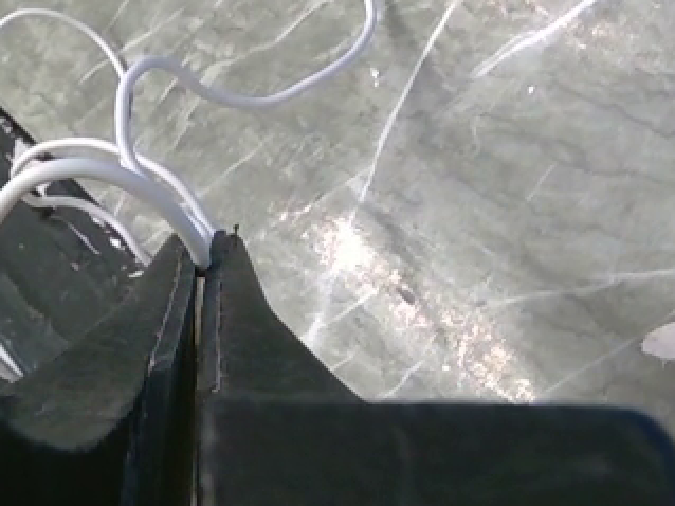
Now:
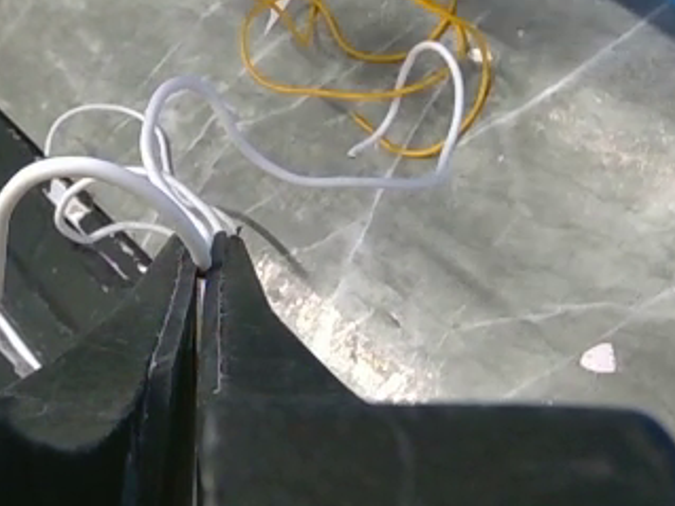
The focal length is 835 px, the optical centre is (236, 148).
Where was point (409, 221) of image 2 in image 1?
[419, 173]
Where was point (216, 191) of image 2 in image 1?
[195, 146]
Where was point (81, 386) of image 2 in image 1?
on the gripper
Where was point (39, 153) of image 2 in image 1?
[2, 115]
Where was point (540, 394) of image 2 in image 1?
[591, 388]
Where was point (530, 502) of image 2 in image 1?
on the gripper
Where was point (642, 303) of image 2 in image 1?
out of view
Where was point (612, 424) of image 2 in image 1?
on the gripper
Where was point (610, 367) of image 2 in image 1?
out of view
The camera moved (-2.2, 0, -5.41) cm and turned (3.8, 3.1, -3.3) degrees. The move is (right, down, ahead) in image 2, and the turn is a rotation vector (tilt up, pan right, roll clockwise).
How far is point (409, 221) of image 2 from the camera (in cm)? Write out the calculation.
Same point in image 1: (419, 173)
Lens distortion: small
Without the rotation = (419, 173) rotated by (-3.8, -3.1, 3.3) degrees = (370, 237)
Disparity in x = 370 - 409 = -39 px
Pixels from centre = 370 - 236 = 134 px
Depth = (focal length × move right - pixels from centre × move ahead) / disparity = (835 × (-2.2) - 134 × (-5.41)) / (-39) = (-1837 - (-724.94)) / (-39) = -1112.06 / (-39) = 28.5 cm
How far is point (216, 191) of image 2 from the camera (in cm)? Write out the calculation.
Same point in image 1: (195, 146)
Lens distortion: small
Without the rotation = (195, 146) rotated by (-3.8, -3.1, 3.3) degrees = (148, 198)
Disparity in x = 148 - 216 = -68 px
Pixels from centre = 148 - 236 = -88 px
Depth = (focal length × move right - pixels from centre × move ahead) / disparity = (835 × (-2.2) - (-88) × (-5.41)) / (-68) = (-1837 - 476.08) / (-68) = -2313.08 / (-68) = 34.0 cm
